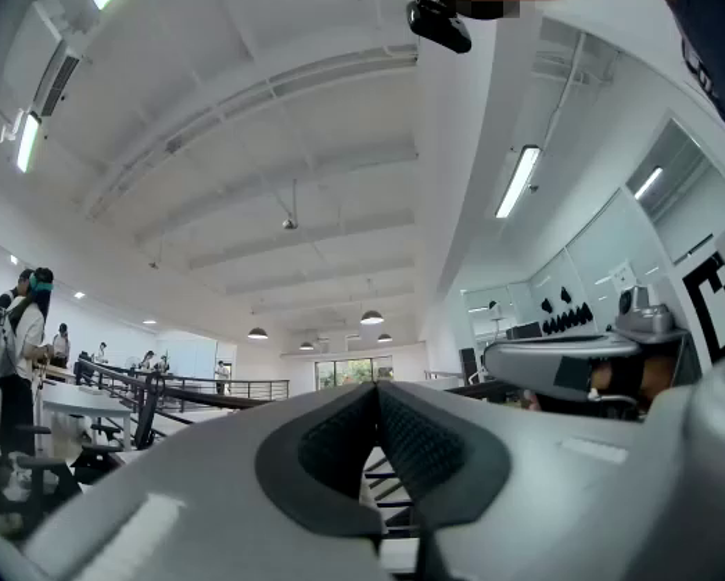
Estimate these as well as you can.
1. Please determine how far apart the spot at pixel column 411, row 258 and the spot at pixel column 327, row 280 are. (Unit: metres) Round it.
roughly 2.2 m
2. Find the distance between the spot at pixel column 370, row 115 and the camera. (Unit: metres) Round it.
roughly 2.0 m
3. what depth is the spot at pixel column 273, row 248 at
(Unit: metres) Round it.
roughly 4.1 m
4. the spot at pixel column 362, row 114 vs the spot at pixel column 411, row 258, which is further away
the spot at pixel column 411, row 258
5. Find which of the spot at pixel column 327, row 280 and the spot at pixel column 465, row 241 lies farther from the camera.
the spot at pixel column 327, row 280
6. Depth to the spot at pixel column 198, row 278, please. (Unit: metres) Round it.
roughly 4.7 m
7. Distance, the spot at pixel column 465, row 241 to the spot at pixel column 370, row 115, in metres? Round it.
roughly 1.8 m
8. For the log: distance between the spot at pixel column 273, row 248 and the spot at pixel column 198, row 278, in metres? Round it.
roughly 2.6 m
